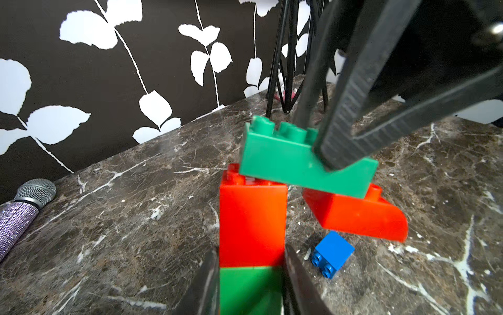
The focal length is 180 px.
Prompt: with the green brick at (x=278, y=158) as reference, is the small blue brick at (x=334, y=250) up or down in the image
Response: Down.

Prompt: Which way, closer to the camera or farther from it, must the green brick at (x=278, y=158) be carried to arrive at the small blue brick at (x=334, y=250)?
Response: Farther.

